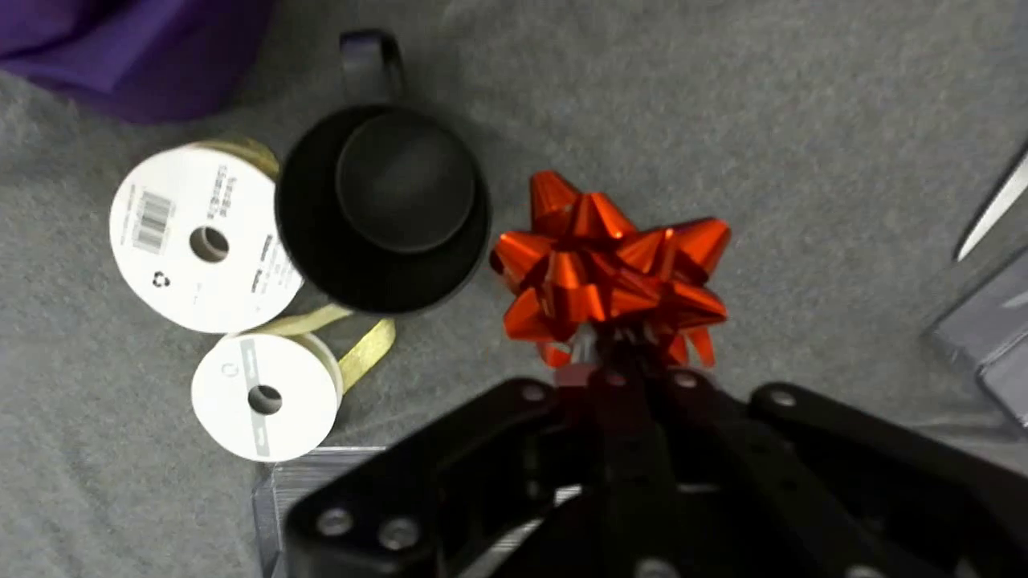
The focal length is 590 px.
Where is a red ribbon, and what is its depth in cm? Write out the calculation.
Pixel: (615, 266)
Endpoints: (492, 252), (725, 318)
Apparent span = √((725 − 492)² + (318 − 252)²) = 242 px
Actual span ≈ 6.4 cm
Distance from the camera = focal length × actual span ÷ apparent span = 590 × 6.4 ÷ 242 = 15.6 cm
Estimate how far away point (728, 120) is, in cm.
32.1
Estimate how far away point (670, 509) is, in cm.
8.1
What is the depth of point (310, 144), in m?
0.237
